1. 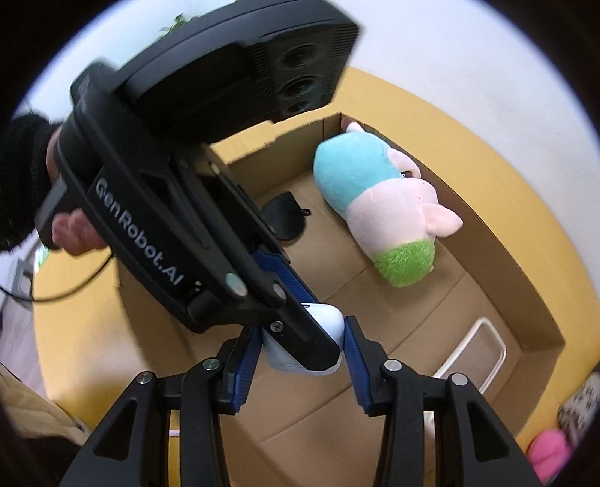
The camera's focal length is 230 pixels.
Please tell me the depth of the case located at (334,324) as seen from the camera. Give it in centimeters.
Looks like 11.2 cm.
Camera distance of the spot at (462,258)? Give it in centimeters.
Looks like 23.6 cm.
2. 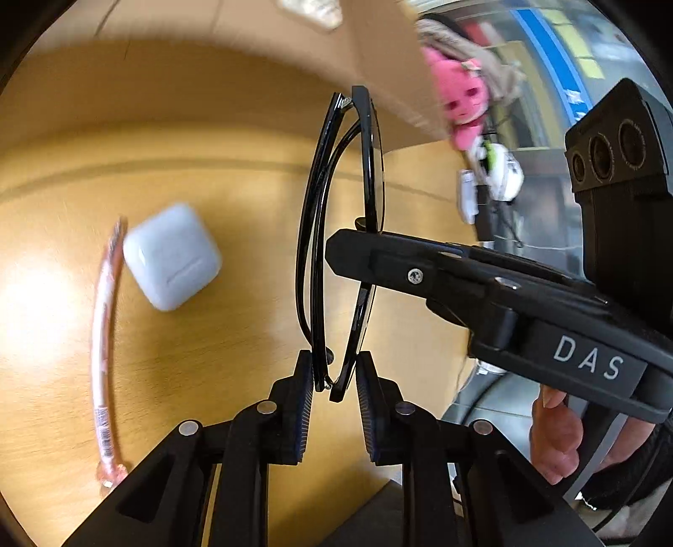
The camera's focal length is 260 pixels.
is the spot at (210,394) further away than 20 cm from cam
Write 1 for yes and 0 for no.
0
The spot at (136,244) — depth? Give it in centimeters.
That's 9.1 cm.
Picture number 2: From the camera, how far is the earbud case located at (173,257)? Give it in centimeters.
The depth is 10.3 cm.
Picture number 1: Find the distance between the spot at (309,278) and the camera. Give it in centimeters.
I'd say 25.4 cm.
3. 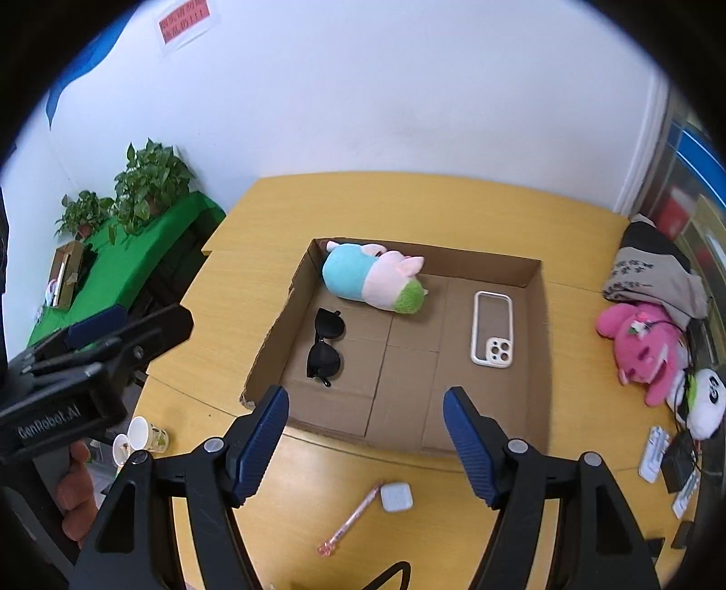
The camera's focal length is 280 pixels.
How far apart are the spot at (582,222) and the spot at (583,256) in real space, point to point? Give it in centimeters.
approx 12.6 cm
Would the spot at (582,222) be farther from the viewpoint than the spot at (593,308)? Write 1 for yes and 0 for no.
1
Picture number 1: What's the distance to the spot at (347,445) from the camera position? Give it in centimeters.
Close to 17.4 cm.
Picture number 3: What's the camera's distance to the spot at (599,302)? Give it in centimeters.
I'd estimate 41.1 cm.
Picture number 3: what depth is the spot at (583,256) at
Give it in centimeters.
Maybe 47.1 cm.
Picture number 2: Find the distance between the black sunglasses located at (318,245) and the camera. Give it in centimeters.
About 9.9 cm.
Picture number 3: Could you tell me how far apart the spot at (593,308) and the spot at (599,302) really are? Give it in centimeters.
They're about 2.6 cm apart.
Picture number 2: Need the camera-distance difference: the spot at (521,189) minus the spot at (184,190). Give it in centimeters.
The gap is 47.0 cm.
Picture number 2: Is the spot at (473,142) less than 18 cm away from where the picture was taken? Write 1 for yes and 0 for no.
0
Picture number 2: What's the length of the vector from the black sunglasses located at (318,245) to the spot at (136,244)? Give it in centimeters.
Roughly 8.4 cm in a straight line.
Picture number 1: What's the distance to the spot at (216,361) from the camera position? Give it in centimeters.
About 8.0 cm.
